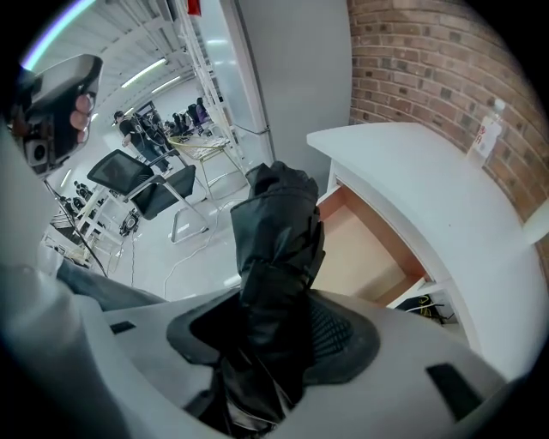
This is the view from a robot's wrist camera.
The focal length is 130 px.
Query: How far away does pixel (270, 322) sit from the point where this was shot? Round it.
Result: It's roughly 8 cm from the lens.
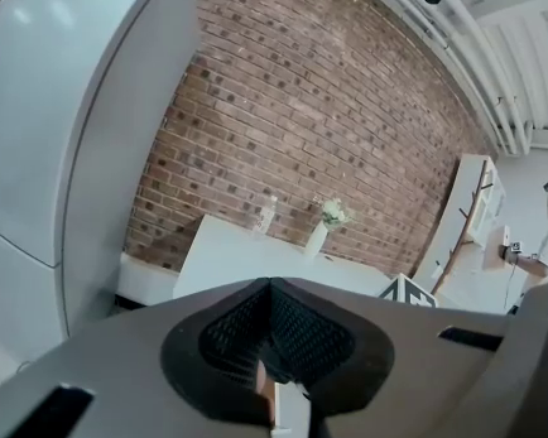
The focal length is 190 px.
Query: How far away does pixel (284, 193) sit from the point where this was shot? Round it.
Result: It's roughly 98 cm from the lens.
